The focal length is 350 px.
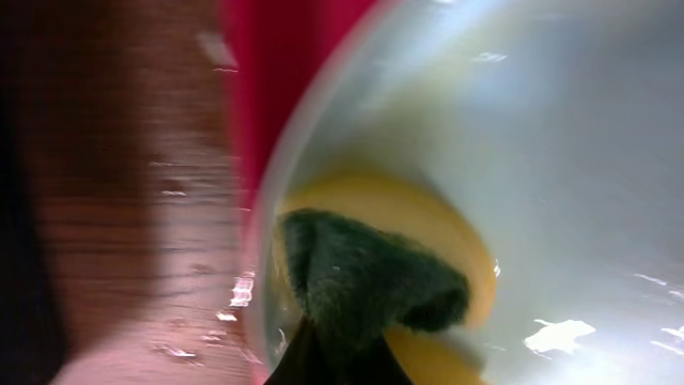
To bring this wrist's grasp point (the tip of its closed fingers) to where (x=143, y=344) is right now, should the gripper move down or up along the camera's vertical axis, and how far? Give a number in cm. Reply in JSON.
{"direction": "down", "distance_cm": 2.1}

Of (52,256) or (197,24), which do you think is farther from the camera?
(52,256)

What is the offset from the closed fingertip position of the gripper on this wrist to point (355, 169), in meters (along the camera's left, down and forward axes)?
(-0.004, -0.040, 0.001)

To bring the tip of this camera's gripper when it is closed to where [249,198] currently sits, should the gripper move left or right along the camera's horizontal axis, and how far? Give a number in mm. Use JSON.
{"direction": "left", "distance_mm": 26}

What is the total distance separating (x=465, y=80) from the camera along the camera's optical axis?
0.086 m

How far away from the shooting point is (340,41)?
0.278ft

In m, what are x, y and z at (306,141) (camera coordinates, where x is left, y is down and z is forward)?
(0.010, -0.014, 0.093)

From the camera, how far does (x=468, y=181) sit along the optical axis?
9.4 cm

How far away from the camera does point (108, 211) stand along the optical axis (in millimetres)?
108

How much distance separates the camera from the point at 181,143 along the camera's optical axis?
0.316ft

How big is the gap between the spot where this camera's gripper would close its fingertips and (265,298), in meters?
0.027

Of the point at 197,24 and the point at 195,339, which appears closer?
the point at 197,24

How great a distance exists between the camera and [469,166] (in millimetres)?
93

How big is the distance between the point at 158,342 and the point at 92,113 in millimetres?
80

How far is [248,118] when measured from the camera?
92 mm

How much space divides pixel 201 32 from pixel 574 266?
122mm

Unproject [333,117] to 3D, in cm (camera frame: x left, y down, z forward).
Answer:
(0.2, -2.0, 9.1)

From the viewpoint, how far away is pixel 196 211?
0.337 feet

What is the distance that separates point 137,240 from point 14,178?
0.039 m

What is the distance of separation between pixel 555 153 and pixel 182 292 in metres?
0.119

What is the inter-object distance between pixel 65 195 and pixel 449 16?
123 mm

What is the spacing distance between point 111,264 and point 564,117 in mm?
143

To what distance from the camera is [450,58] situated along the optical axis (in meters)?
0.084

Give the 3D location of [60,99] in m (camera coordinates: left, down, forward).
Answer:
(0.081, -0.027, 0.098)

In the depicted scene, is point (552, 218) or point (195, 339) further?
point (195, 339)
